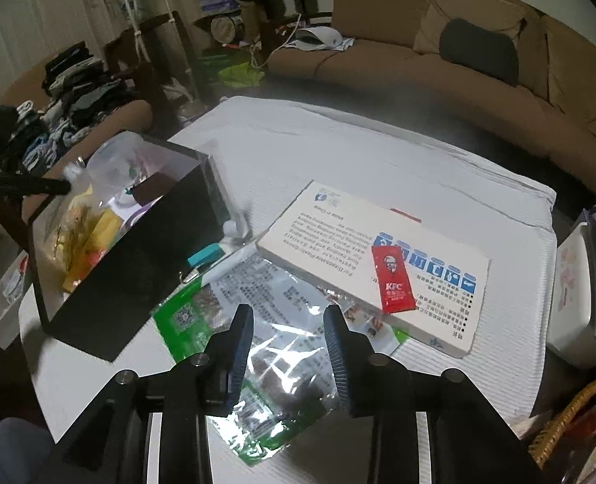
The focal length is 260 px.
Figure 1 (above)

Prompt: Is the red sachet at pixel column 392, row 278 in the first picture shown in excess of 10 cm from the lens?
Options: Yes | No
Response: Yes

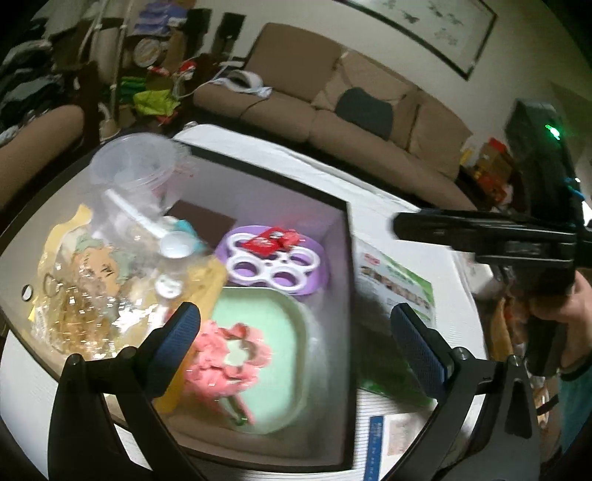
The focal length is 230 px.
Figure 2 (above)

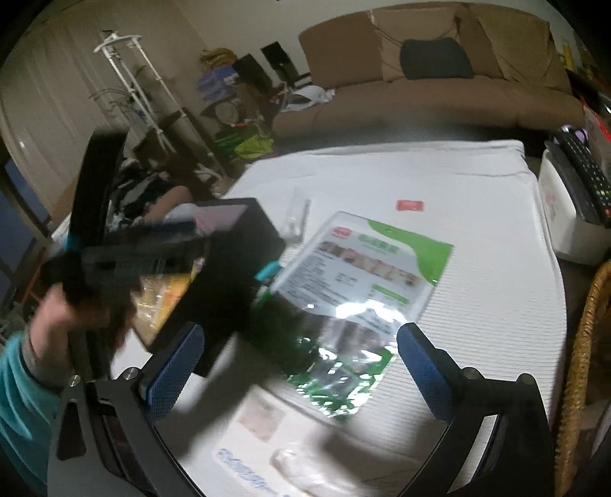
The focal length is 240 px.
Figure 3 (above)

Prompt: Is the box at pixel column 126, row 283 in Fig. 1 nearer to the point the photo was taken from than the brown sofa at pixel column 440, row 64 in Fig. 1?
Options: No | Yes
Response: Yes

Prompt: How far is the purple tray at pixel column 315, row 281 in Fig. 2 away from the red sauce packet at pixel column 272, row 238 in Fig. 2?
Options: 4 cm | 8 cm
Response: 8 cm

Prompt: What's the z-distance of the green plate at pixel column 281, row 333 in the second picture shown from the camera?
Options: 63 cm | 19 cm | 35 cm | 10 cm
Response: 19 cm

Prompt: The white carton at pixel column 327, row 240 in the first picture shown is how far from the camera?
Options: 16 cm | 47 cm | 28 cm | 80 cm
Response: 28 cm

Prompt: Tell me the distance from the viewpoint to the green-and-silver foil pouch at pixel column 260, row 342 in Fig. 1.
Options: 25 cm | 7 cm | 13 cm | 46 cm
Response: 25 cm

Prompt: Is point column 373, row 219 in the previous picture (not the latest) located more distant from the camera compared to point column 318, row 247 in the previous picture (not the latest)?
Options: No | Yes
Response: Yes

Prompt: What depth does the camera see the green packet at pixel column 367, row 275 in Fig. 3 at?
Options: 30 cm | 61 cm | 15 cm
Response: 30 cm

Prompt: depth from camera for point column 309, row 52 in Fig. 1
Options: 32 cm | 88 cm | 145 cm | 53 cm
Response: 88 cm

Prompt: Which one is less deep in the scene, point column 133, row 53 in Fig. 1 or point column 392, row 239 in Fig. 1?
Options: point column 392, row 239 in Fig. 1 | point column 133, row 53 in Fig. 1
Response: point column 392, row 239 in Fig. 1

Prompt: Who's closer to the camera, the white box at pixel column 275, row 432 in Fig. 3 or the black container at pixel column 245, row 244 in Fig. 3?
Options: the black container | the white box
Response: the white box

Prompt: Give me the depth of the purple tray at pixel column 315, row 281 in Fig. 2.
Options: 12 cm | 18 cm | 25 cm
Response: 25 cm

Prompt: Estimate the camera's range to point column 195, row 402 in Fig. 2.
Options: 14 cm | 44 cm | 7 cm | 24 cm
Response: 14 cm

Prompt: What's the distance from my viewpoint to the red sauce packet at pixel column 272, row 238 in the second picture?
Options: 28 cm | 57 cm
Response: 28 cm

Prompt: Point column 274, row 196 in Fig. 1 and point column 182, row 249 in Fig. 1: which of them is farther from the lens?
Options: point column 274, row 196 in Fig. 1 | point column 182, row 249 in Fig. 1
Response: point column 274, row 196 in Fig. 1

